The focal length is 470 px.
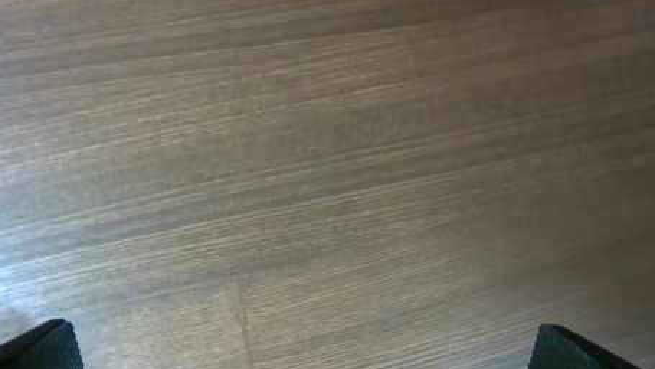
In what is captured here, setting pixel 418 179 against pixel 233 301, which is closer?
pixel 233 301

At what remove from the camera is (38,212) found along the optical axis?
30.9cm

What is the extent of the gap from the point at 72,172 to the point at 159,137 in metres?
0.063

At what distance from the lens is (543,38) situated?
0.377 metres

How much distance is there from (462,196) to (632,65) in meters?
0.184

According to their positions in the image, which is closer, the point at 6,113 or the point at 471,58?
the point at 6,113

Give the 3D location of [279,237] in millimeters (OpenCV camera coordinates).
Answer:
(-33, 37, 326)

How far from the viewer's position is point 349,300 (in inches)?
12.80

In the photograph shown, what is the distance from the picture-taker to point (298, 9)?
35.6 cm

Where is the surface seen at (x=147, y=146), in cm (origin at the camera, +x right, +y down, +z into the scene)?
(-12.8, -2.7, 32.5)

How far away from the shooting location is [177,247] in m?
0.317

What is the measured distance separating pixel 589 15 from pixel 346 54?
20.6 centimetres

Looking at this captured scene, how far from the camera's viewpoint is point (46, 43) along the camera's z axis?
0.328 m

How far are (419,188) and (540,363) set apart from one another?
0.253 m

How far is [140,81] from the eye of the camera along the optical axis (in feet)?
1.089

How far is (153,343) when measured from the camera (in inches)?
12.01

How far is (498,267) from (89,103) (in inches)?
12.45

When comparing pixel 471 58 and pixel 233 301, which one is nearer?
pixel 233 301

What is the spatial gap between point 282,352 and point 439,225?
141 mm

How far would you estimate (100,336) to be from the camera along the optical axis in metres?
0.302

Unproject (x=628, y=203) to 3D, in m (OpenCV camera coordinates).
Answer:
(0.228, 0.015, 0.362)
